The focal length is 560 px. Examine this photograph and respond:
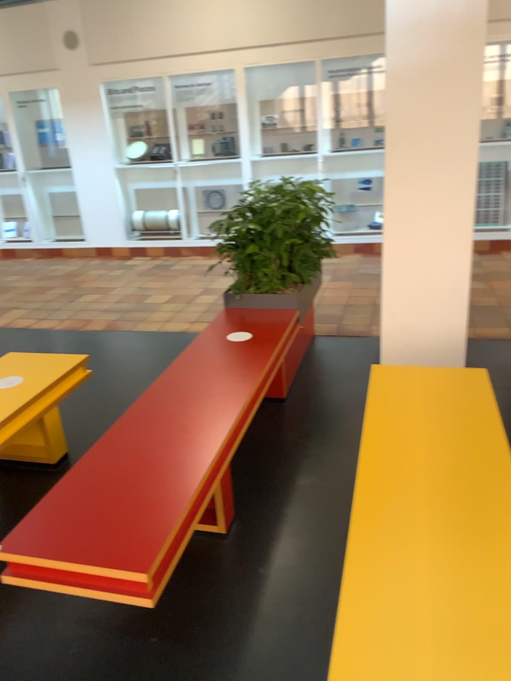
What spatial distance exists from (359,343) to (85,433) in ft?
6.48

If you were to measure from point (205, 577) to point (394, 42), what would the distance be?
2752 mm

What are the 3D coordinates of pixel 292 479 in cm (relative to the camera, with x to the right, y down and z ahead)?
(18, 68, 262)

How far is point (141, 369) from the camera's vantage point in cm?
389

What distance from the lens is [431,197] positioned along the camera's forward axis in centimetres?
321

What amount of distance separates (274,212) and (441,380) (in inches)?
62.6

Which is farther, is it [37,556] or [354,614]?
[37,556]

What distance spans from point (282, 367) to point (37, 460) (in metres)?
1.36

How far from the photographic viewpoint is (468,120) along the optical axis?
3.02m

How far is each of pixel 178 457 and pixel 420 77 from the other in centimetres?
235

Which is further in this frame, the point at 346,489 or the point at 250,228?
the point at 250,228

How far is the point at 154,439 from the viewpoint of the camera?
2.18 metres

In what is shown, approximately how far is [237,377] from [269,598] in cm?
100

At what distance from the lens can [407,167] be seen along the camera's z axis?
10.4 ft

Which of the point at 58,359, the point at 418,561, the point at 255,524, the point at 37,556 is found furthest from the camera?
the point at 58,359

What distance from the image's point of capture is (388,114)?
3.11 m

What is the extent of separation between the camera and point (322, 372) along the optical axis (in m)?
3.65

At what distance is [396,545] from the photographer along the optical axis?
1.56 m

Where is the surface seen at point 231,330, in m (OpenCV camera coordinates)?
(-0.13, -0.02, 3.26)

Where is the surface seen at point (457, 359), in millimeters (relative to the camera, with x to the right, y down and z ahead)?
(1276, 164, 3531)

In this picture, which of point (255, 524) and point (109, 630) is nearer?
point (109, 630)

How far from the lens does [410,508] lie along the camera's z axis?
1696mm

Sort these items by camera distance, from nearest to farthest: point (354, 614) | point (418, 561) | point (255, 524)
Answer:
point (354, 614)
point (418, 561)
point (255, 524)
